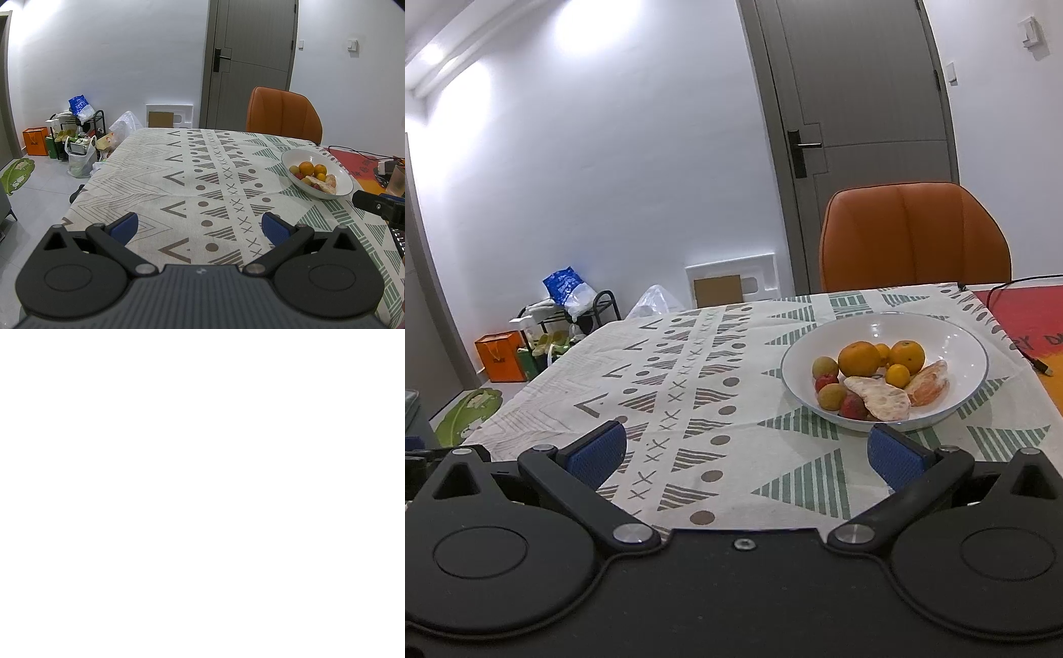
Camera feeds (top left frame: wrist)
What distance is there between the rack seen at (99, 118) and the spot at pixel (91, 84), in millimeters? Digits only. 375
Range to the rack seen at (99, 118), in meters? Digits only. 1.644
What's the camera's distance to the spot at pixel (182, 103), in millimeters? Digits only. 1733
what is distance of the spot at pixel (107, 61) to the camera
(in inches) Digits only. 56.8
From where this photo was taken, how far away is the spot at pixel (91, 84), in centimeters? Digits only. 153.8
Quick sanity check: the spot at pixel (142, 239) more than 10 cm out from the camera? yes
